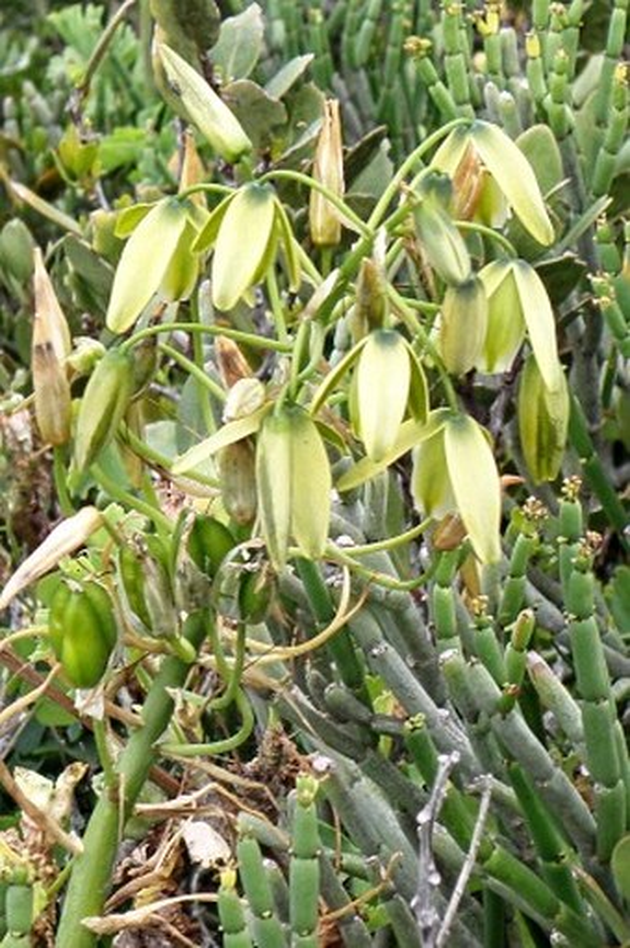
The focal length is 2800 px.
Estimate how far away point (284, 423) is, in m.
0.455
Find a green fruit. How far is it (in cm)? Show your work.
Location: (82, 631)
Opposite edges: (80, 587), (86, 687)
Size in the image = sqrt((86 - 80)^2 + (687 - 587)^2) = 100 px
Physical size ≈ 1.7 cm
Depth = focal length * physical size / size in the image = 2800 * 1.7 / 100 = 47.6 cm
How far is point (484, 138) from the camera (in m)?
0.479
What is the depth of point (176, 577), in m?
0.482
